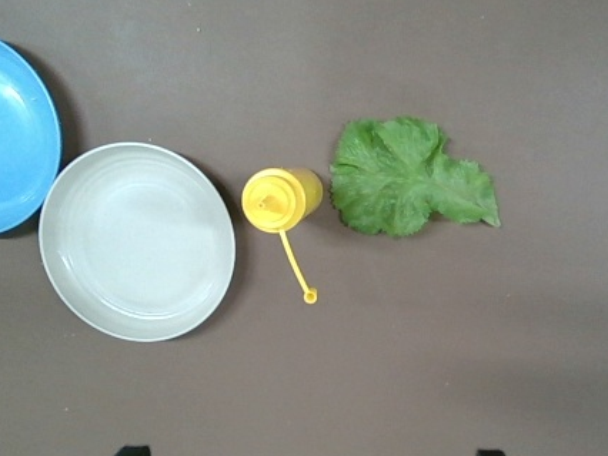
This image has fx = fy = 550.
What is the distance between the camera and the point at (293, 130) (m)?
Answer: About 0.541 m
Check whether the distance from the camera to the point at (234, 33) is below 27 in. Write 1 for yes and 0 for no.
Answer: 1
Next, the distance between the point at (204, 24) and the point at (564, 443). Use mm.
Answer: About 551 mm
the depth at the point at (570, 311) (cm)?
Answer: About 51.8 cm
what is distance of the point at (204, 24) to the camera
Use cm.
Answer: About 54.2 cm
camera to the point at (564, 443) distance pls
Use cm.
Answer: About 53.6 cm
